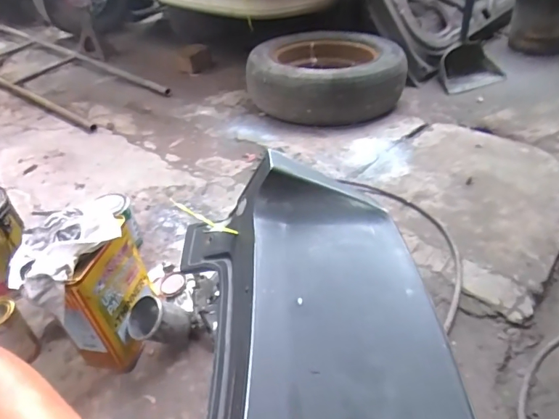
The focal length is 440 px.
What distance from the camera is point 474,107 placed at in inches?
64.99

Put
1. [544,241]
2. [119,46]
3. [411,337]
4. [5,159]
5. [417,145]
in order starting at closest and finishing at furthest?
1. [411,337]
2. [544,241]
3. [417,145]
4. [5,159]
5. [119,46]

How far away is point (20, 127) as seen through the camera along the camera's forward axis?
1.702 m

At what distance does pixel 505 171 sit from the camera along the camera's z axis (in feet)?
3.946

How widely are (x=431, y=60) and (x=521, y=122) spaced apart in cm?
50.4

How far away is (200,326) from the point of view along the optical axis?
0.880 metres

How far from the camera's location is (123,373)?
0.816 m

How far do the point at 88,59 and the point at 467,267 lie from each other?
1973mm

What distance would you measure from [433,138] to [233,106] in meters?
0.756

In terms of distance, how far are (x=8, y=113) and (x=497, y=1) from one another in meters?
2.269

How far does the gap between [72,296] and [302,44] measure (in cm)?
132.8

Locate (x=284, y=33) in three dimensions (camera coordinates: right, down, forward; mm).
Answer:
(19, -714, 1766)

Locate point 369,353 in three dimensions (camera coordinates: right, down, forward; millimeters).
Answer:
(68, 108, 327)

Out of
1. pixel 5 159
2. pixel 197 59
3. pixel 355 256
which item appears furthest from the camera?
pixel 197 59

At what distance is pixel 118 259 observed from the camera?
2.521 feet

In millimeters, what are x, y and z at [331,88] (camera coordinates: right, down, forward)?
(164, -385, 1379)

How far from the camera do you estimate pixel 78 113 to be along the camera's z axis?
170.9 centimetres

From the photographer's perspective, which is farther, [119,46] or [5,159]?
[119,46]

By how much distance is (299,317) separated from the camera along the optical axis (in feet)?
1.206

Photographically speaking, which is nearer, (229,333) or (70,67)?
(229,333)

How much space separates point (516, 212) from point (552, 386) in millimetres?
433

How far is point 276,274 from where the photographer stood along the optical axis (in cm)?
40.2

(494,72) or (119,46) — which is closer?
(494,72)
